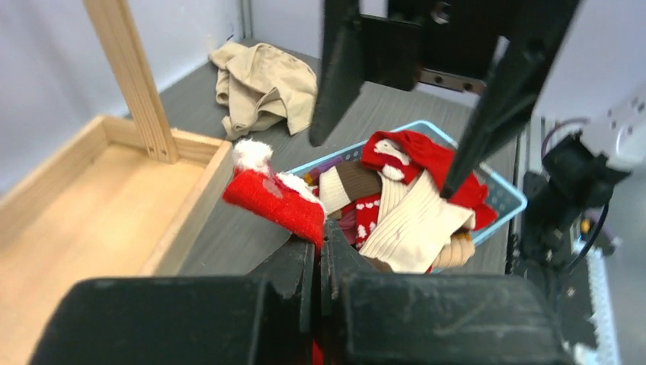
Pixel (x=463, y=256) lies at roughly 0.354 meters from the camera.
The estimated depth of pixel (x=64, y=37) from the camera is 0.505 meters.
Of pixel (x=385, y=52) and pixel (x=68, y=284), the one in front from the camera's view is pixel (x=385, y=52).
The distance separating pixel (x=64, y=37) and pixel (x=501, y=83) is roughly 0.625 meters.
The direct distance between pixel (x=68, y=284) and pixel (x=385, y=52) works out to 0.444 meters.
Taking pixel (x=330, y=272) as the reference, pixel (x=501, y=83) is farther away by 0.074 meters.
